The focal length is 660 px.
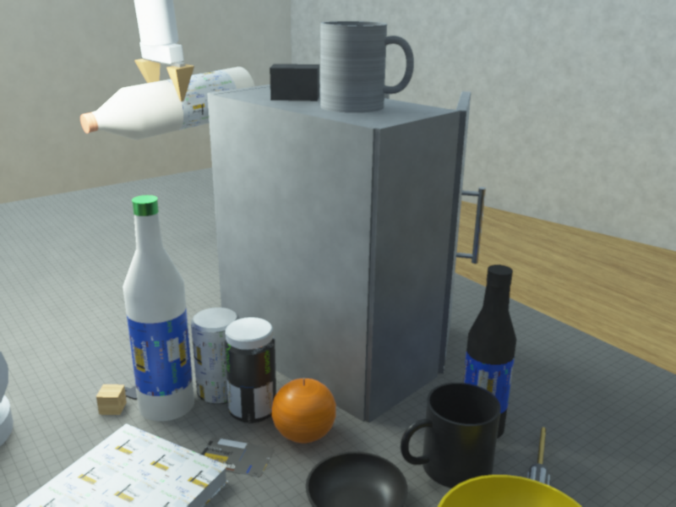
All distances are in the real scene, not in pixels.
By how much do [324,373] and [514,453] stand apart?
271 mm

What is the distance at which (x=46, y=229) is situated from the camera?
5.043ft

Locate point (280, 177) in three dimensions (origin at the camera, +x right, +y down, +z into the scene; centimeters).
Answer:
(-7.6, -10.1, 87.1)

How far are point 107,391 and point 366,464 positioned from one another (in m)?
0.370

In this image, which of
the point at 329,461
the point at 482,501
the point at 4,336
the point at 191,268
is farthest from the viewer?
the point at 191,268

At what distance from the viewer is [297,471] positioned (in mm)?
801

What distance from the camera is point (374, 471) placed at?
2.568 feet

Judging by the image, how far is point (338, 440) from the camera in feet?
2.806

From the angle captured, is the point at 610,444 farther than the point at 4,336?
No

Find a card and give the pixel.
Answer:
(239, 456)

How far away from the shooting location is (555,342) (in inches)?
42.94

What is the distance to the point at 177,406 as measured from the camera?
0.889 meters

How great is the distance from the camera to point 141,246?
0.814m

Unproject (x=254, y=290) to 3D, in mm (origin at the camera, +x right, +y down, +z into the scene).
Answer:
(-124, 55, 984)

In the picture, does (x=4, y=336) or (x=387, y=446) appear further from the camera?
(x=4, y=336)

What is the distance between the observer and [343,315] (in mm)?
859

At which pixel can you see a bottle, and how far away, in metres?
[157,322], 0.830 metres

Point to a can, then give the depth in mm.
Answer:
[211, 352], 886 mm

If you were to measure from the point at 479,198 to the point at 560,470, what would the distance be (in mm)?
402

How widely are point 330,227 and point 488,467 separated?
0.345m

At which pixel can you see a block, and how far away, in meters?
[294,82], 0.880 meters
